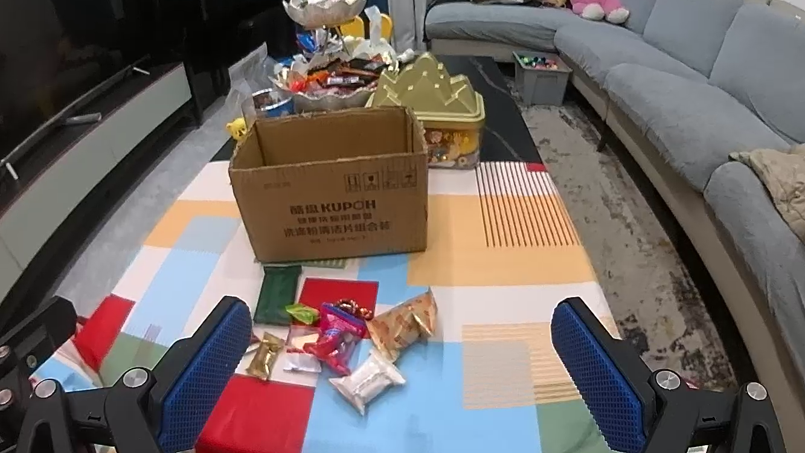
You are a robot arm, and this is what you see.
Using the dark green packet as the origin, is the cardboard box located at (337, 183) up or down along the image's vertical axis? Answer in JSON.
=> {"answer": "up"}
Does the cardboard box located at (337, 183) measure more than 32 cm in width? Answer in JSON.
=> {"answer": false}
